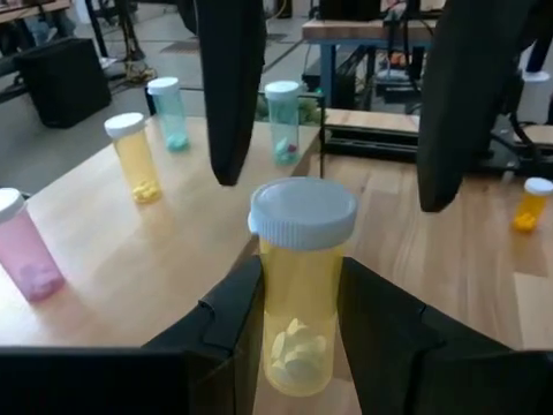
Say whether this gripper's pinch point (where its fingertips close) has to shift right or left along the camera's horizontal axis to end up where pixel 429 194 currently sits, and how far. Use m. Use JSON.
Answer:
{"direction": "right", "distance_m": 0.027}

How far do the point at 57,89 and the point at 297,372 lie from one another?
332.2cm

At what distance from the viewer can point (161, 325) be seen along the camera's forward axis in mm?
187

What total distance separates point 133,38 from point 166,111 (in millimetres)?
4714

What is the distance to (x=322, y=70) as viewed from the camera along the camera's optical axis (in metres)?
1.631

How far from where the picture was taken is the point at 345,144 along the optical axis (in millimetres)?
612

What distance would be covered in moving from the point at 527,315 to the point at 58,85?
3.283 metres

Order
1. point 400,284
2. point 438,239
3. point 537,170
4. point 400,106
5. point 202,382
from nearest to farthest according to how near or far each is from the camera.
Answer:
point 202,382, point 400,284, point 438,239, point 537,170, point 400,106

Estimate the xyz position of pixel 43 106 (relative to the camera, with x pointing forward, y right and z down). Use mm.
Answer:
(2908, -1846, -797)

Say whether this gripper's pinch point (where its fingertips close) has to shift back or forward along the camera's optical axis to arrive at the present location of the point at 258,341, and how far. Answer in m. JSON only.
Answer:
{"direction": "back", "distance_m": 0.025}

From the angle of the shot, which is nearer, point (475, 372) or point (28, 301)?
point (475, 372)

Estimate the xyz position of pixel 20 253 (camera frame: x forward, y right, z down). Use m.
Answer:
(0.192, -0.134, 0.024)

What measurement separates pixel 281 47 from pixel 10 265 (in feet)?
14.697

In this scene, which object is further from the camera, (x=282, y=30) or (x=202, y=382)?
(x=282, y=30)

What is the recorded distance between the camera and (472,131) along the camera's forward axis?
79 mm

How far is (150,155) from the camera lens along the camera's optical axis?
10.74 inches

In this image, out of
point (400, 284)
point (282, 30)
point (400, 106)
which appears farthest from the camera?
point (282, 30)

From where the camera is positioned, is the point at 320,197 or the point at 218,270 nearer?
the point at 320,197

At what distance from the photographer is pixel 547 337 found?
1.075 ft

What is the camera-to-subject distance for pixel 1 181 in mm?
2344

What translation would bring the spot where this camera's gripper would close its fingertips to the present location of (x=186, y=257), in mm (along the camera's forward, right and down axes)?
(118, -64, 11)

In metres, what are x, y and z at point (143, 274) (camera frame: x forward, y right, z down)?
(0.218, -0.078, 0.040)

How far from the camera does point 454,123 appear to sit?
80 millimetres

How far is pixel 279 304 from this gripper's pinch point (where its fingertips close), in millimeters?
16

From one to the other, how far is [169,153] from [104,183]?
0.064 metres

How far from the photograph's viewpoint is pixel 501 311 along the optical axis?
352mm

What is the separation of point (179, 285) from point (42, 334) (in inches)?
2.85
